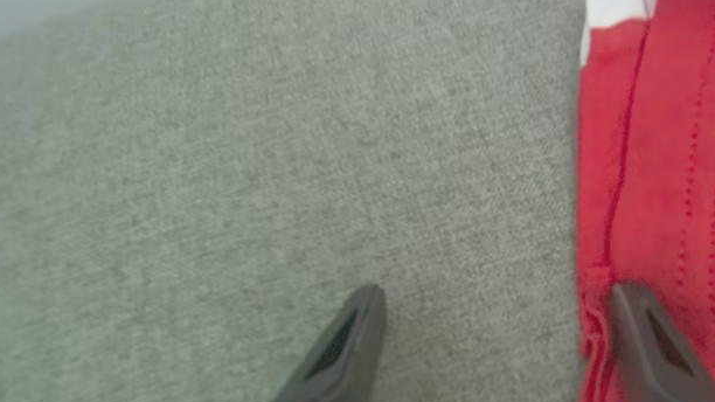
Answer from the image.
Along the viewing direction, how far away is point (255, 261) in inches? 4.1 inches
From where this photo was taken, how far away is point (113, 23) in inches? 5.5 inches
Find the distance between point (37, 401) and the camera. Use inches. 4.0 inches
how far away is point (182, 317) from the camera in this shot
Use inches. 4.0 inches
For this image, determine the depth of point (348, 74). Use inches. 4.7 inches
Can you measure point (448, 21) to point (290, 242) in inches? 2.2 inches
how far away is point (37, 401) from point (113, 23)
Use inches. 3.2 inches
